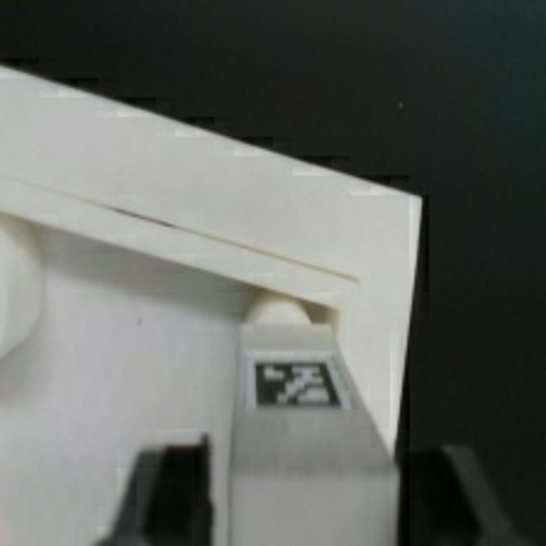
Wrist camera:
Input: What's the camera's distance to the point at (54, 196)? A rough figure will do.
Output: In this image, the depth of the point at (54, 196) is roughly 13 cm.
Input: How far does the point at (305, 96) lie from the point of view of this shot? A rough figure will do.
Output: The depth of the point at (305, 96) is 16 cm.
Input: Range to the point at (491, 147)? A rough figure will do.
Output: The photo places the point at (491, 147) at a depth of 17 cm.
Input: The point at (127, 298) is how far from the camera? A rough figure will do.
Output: Along the camera's viewing axis, the point at (127, 298) is 16 cm out.
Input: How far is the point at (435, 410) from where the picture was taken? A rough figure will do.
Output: The point at (435, 410) has a depth from the camera of 18 cm.
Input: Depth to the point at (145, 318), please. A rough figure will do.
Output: The point at (145, 318) has a depth from the camera of 16 cm.
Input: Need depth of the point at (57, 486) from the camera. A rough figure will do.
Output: From the lens, the point at (57, 486) is about 16 cm away.
